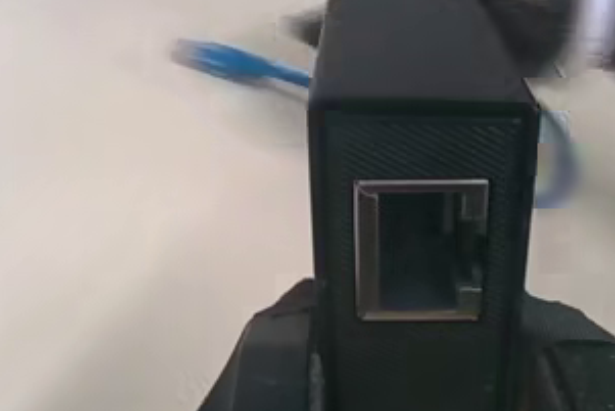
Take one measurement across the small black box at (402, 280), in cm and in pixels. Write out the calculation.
Real size ~ 2.0 cm
Edges: (317, 280), (524, 280)
Size in the image = 524 - 317 = 207 px
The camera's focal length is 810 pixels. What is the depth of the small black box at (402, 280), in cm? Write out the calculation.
Depth = focal length * real size / size in the image = 810 * 2.0 / 207 = 7.8 cm
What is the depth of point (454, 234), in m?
0.075
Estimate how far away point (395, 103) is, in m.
0.072
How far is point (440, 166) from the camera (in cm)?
7.3
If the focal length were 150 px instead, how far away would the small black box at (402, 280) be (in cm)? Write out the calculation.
Depth = focal length * real size / size in the image = 150 * 2.0 / 207 = 1.4 cm
